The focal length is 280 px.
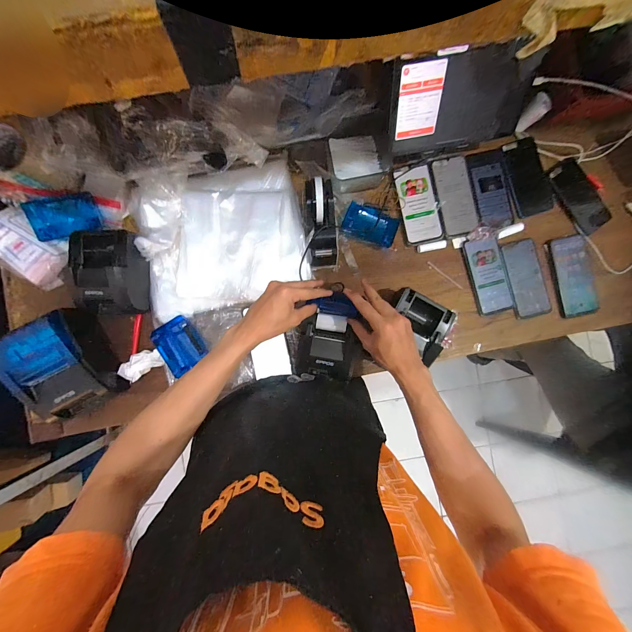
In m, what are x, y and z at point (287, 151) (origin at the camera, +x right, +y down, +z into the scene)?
(-0.058, -0.335, 0.563)

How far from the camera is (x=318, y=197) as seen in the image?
1.616 feet

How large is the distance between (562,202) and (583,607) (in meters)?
0.690

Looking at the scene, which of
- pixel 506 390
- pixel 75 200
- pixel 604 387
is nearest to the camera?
pixel 75 200

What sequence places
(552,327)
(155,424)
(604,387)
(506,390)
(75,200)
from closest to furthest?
(155,424) < (75,200) < (552,327) < (604,387) < (506,390)

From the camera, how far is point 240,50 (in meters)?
0.220

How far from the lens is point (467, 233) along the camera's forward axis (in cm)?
58.1

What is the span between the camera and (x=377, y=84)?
0.483 metres

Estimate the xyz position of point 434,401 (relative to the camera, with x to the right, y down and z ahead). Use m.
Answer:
(0.175, 0.125, 0.406)

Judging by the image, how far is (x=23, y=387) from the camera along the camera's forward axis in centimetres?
45.9

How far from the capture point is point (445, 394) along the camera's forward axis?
4.650ft

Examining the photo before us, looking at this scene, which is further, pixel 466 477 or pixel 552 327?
pixel 552 327

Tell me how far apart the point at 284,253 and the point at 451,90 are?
15.77 inches

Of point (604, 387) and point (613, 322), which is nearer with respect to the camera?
point (613, 322)

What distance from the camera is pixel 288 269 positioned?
0.553 m

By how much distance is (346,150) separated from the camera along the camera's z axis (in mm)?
584

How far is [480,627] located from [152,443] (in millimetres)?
328

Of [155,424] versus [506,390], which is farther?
[506,390]

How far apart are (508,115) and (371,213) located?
0.309m

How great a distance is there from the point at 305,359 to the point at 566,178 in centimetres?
67.2

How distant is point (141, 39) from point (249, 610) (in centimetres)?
39.5

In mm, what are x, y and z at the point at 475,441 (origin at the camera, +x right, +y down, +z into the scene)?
(797, 628, 1383)

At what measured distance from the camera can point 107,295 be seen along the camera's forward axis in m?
0.489
